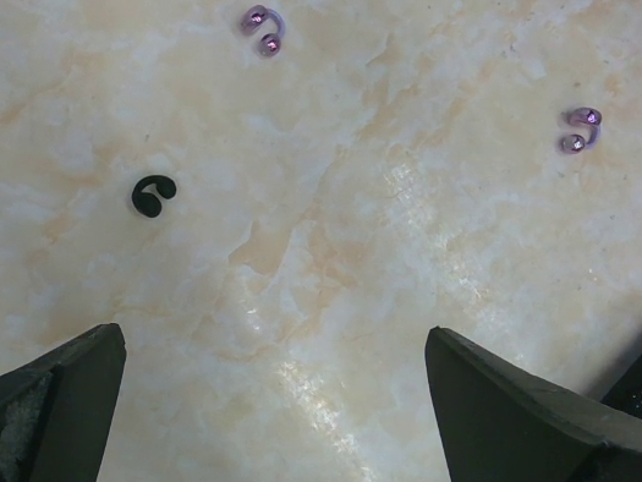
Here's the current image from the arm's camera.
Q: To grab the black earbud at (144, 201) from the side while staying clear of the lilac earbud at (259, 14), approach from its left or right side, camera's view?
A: Left
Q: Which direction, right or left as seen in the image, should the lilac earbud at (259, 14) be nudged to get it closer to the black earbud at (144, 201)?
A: Left
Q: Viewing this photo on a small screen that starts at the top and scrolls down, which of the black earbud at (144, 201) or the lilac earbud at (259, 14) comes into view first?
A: The lilac earbud
